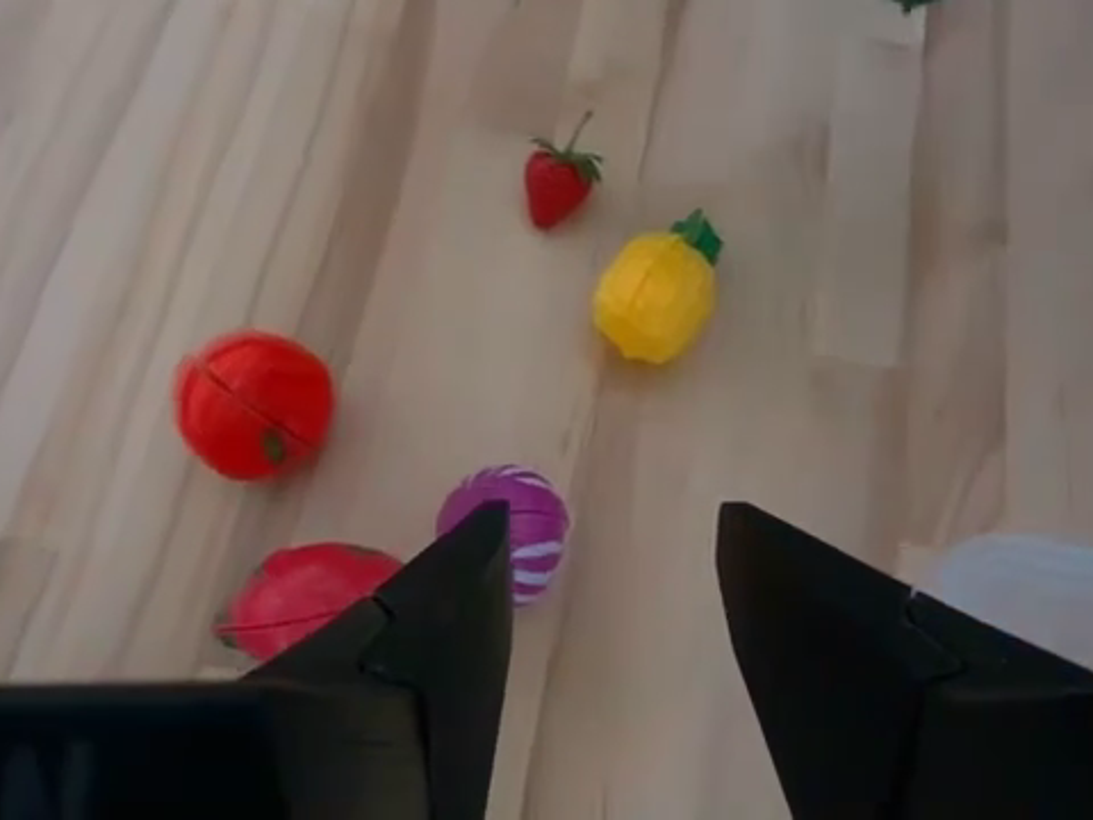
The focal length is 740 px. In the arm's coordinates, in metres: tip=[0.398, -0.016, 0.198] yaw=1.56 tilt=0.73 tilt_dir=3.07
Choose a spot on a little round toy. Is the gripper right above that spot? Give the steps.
Little round toy: at (256, 388)
Going straight down, the gripper lands at: (552, 651)
Gap right in the image ~ -0.112 m
Gap up in the image ~ 0.089 m
Image right, in the arm's axes = (cos(yaw), sin(yaw)) = (cos(1.56), sin(1.56)) = (0.011, 1.000)
Image up, in the arm's axes = (-sin(yaw), cos(yaw)) = (-1.000, 0.011)
Move = gap right * image right + gap up * image up = -0.112 * (0.011, 1.000) + 0.089 * (-1.000, 0.011) = (-0.090, -0.111) m
New position = tip + move = (0.398, -0.016) + (-0.090, -0.111) = (0.308, -0.127) m
Length of the move = sqrt((-0.090)**2 + (-0.111)**2) = 0.143 m
Lined up (within 0.02 m)? 0.143 >= 0.02, so no
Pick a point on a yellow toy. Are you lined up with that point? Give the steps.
Yellow toy: at (654, 288)
Going straight down, the gripper lands at: (552, 651)
Gap right in the image ~ 0.040 m
Gap up in the image ~ 0.136 m
Image right, in the arm's axes = (cos(yaw), sin(yaw)) = (cos(1.56), sin(1.56)) = (0.011, 1.000)
Image up, in the arm's axes = (-sin(yaw), cos(yaw)) = (-1.000, 0.011)
Move = gap right * image right + gap up * image up = 0.040 * (0.011, 1.000) + 0.136 * (-1.000, 0.011) = (-0.136, 0.041) m
New position = tip + move = (0.398, -0.016) + (-0.136, 0.041) = (0.262, 0.025) m
Length of the move = sqrt((-0.136)**2 + 0.041**2) = 0.142 m
Lined up (within 0.02 m)? 0.142 >= 0.02, so no
